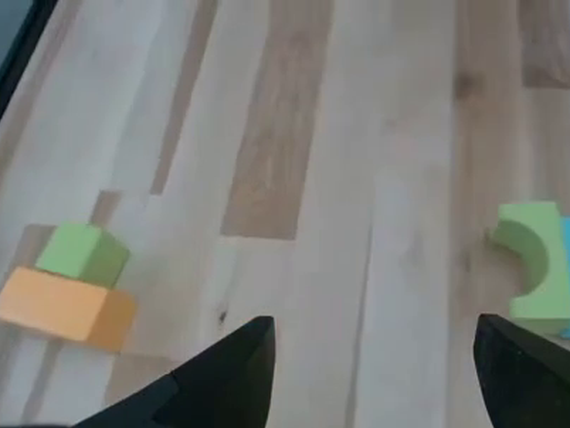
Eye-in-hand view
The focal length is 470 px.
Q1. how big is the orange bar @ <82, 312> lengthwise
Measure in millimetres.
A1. 67 millimetres

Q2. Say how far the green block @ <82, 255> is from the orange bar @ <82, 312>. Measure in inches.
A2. 1.3 inches

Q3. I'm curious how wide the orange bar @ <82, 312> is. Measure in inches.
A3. 1.1 inches

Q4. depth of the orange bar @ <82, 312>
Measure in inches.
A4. 9.2 inches

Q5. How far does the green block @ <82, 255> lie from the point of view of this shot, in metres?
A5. 0.246 metres

